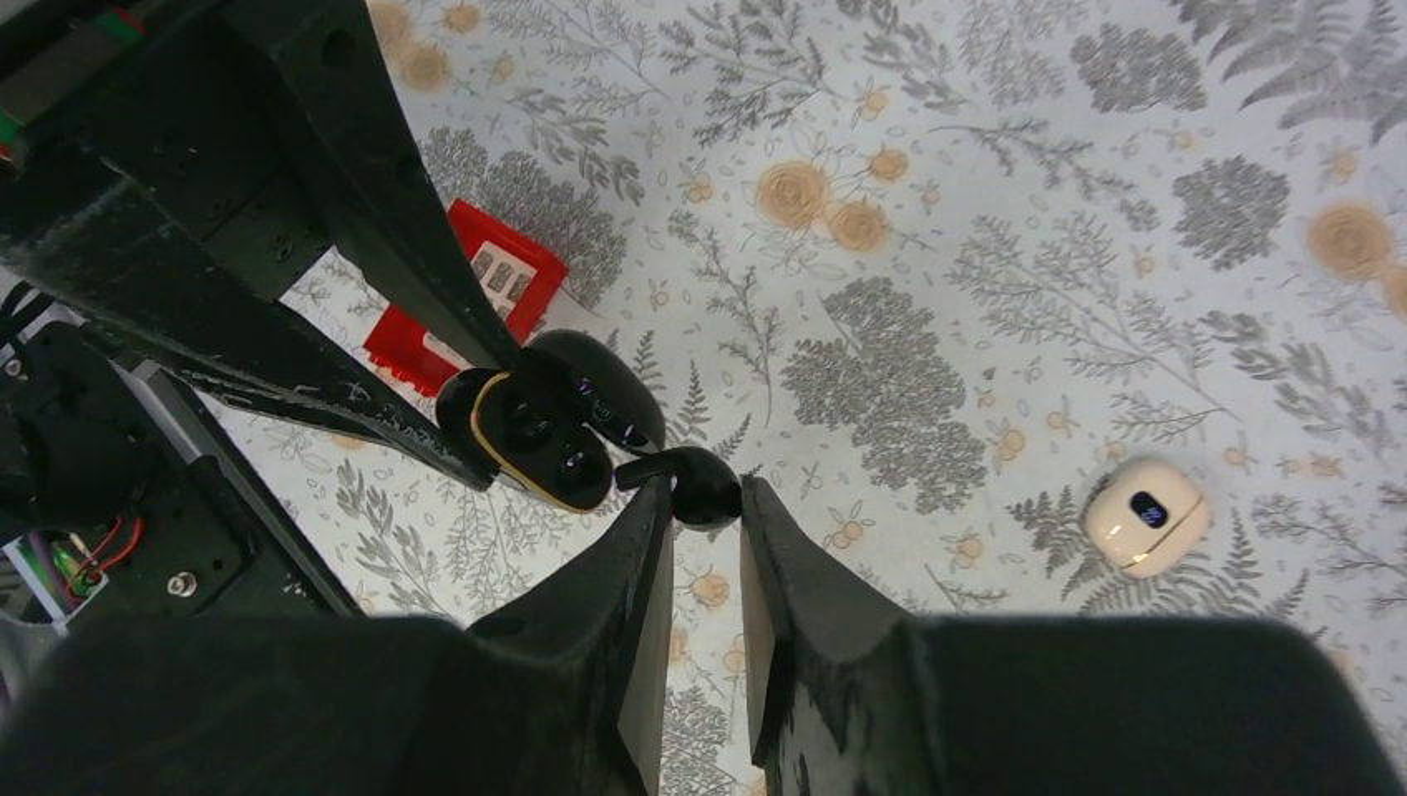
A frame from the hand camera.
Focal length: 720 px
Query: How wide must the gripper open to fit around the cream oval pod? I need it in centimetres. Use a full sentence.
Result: To grasp the cream oval pod, the gripper must open about 5.3 centimetres.
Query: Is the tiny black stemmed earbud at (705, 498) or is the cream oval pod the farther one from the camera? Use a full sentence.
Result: Of the tiny black stemmed earbud at (705, 498) and the cream oval pod, the more distant from the viewpoint is the cream oval pod.
